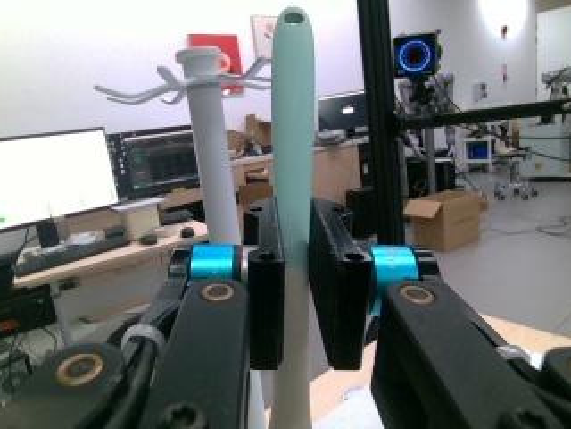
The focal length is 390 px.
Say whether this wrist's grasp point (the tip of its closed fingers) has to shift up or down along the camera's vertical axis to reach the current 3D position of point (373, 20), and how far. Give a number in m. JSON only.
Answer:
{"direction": "up", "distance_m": 0.718}

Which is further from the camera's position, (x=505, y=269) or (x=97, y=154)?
(x=505, y=269)

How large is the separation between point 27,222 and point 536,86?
611.2cm

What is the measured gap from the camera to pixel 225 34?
3092 millimetres

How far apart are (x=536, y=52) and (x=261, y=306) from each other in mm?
6571

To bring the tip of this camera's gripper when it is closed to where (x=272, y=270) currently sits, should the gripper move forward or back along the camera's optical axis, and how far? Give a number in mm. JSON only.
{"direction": "back", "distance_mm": 37}

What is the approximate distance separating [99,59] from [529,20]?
5441 mm

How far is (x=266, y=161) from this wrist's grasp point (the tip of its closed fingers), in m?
2.929

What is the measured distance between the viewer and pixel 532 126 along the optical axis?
476.9 cm

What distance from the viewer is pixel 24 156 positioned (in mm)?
1442

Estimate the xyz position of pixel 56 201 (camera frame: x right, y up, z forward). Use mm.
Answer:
(-952, 56, 1536)

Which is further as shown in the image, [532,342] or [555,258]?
[555,258]

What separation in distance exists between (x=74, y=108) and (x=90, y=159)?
120.7 cm

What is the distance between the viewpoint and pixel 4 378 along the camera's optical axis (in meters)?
1.302

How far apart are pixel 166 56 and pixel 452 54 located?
11.005 feet

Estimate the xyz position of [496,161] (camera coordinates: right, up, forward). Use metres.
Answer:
(2.659, 0.666, 5.084)

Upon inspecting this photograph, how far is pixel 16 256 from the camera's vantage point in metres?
2.324

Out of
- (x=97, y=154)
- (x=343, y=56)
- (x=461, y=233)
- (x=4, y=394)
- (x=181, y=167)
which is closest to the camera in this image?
(x=4, y=394)

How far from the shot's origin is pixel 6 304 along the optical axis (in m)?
2.190

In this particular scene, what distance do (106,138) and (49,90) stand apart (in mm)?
1208

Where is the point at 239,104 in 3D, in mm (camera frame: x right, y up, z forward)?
(-393, 933, 3274)

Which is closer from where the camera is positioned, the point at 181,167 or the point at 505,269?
the point at 181,167

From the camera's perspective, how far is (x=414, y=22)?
420.1cm

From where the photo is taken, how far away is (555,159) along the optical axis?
4686 millimetres

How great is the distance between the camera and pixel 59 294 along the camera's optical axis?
1635 mm

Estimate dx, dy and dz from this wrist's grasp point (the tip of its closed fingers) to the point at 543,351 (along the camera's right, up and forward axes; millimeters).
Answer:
(400, -206, 518)

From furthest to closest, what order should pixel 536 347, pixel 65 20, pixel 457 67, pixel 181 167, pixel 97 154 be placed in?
pixel 457 67, pixel 65 20, pixel 181 167, pixel 97 154, pixel 536 347
